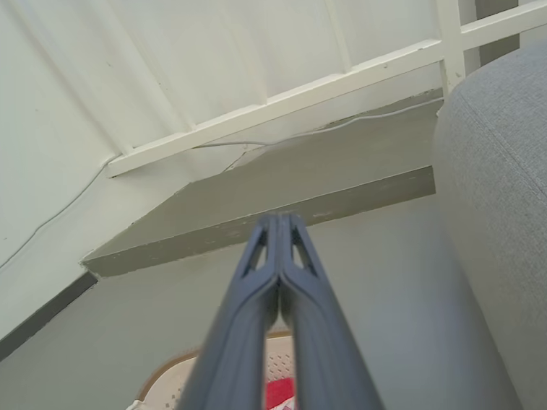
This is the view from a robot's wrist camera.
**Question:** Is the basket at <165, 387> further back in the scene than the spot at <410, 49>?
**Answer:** no

